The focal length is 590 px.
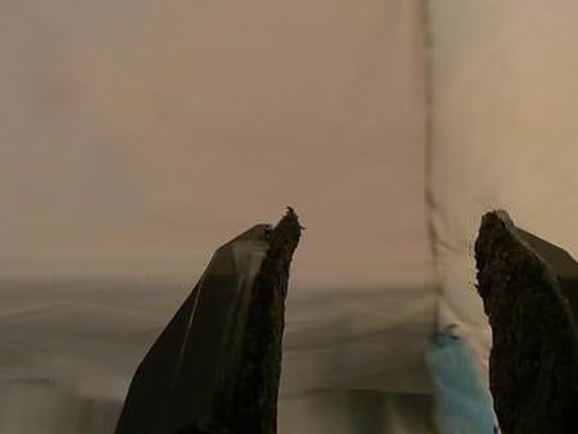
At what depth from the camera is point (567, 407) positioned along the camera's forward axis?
2.91 inches

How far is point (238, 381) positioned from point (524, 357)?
43 mm

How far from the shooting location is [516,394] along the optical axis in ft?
0.292

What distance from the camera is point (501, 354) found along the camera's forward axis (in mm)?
98

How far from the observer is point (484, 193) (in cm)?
26.0

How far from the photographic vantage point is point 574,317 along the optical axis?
76 mm

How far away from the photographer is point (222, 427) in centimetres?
7.0

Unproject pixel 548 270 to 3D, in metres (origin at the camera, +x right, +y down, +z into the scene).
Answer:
(0.037, 0.008, 0.083)

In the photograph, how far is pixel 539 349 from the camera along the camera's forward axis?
0.083 meters

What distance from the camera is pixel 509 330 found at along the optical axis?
0.096m

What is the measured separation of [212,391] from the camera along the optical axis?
0.070 meters

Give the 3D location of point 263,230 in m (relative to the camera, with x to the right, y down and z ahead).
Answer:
(-0.004, 0.002, 0.101)

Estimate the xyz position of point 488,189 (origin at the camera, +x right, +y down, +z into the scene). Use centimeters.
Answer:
(8.9, -1.2, 25.8)
